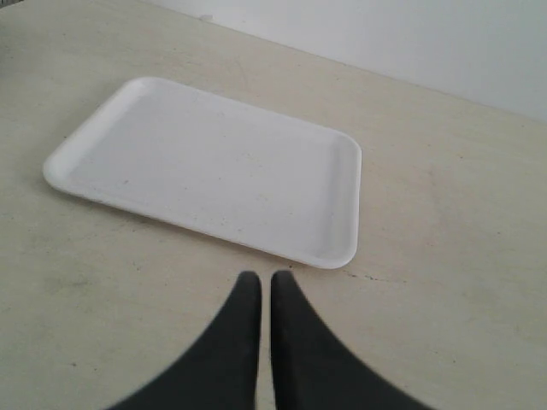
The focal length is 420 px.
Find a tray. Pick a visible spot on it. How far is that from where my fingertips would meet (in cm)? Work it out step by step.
Where the fingertips would meet: at (270, 299), depth ≈ 12.0 cm
Tray: at (173, 153), depth ≈ 39.6 cm
Ahead = object depth - fingertip depth = 39.6 - 12.0 = 27.6 cm
Right of the fingertips ≈ -9.2 cm
Down from the fingertips ≈ -6.4 cm
Straight-line distance = √(ahead² + right² + down²) = √(27.6² + (-9.2)² + (-6.4)²) = 29.8 cm
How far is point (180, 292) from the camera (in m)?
0.290
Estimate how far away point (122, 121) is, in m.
0.417
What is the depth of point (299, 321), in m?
0.087
